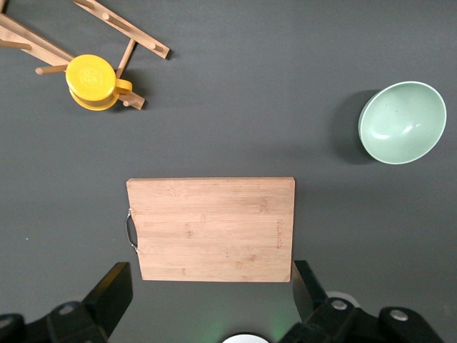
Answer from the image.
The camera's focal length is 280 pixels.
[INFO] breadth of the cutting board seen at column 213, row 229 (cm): 32.4
